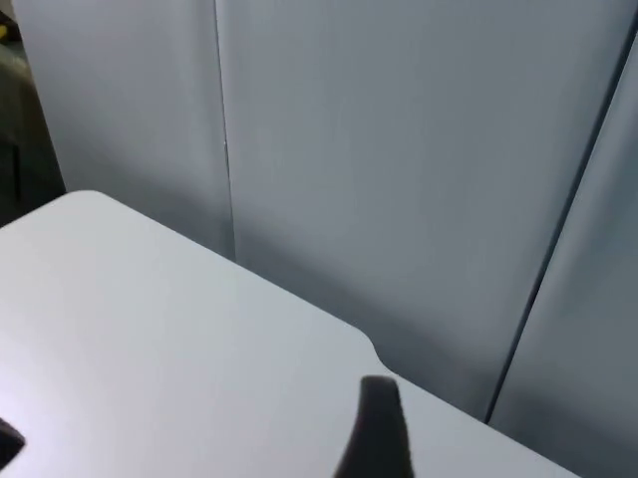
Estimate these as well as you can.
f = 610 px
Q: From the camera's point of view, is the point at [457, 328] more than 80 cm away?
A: no
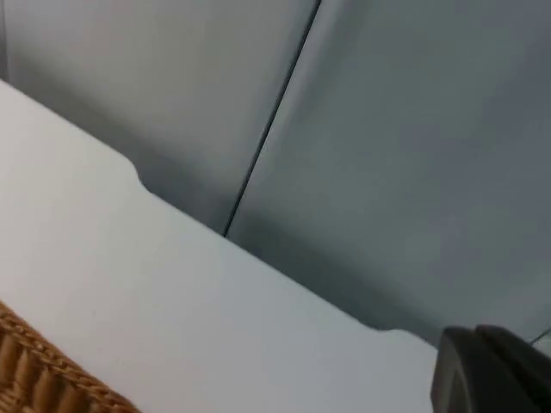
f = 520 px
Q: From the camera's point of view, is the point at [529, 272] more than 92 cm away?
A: no
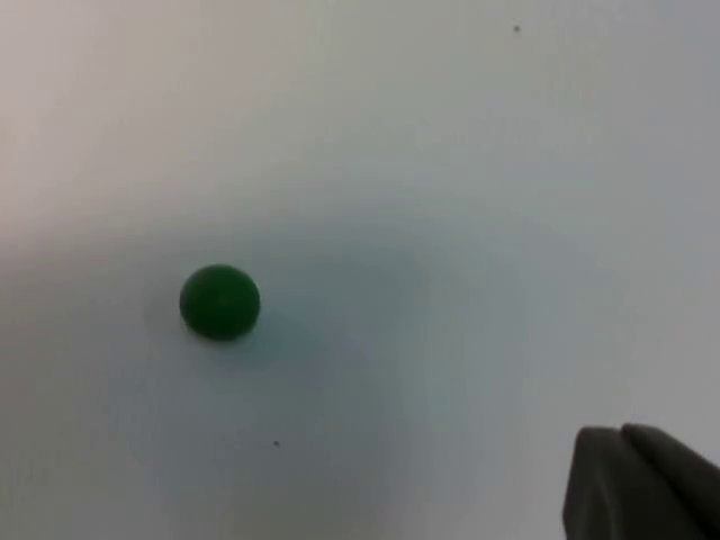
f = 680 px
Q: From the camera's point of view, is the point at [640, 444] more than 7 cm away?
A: yes
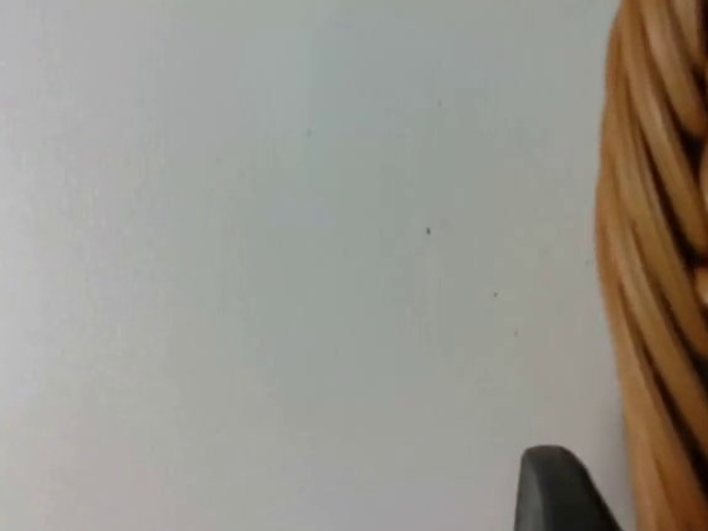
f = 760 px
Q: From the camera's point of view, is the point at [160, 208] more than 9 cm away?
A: yes
